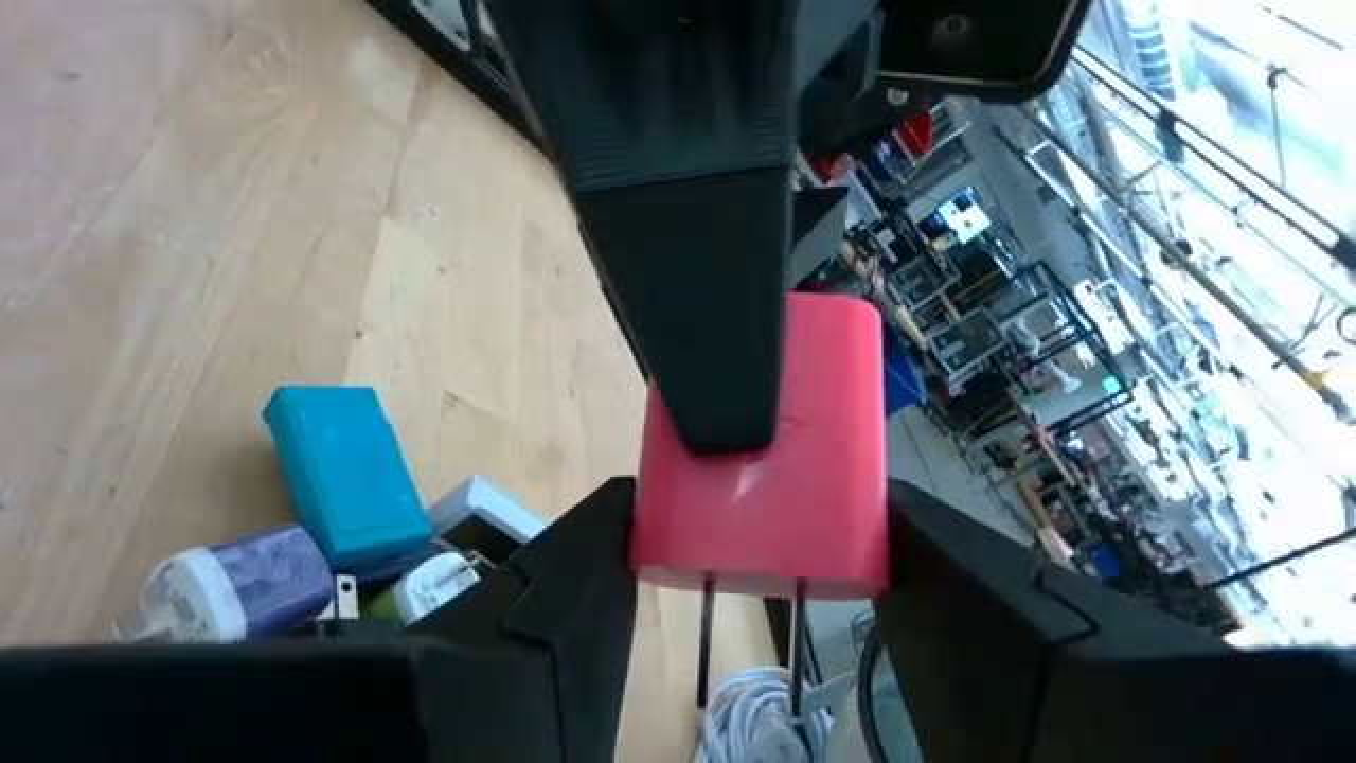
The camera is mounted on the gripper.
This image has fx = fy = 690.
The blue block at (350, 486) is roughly 3.7 cm across.
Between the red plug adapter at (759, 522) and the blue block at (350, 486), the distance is 18.2 cm.
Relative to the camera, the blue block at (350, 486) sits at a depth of 21.8 cm.
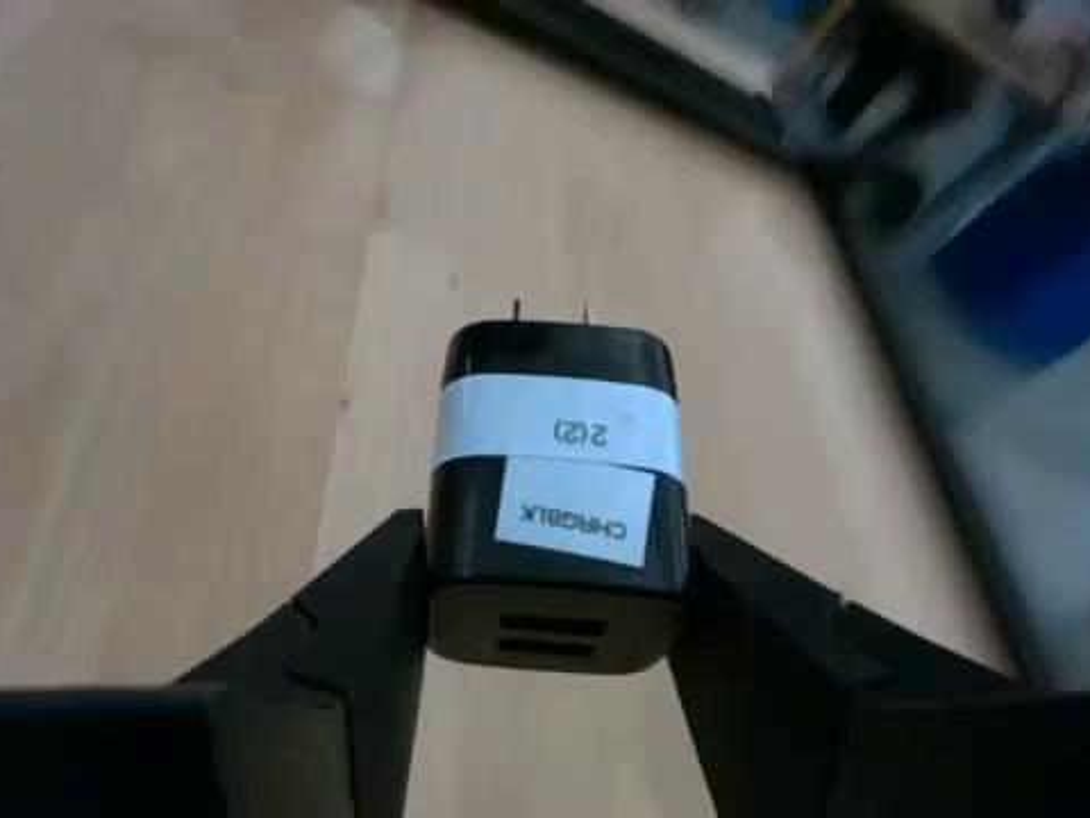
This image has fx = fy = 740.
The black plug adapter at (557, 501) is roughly 2.9 cm across.
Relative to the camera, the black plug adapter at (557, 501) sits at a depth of 8.2 cm.
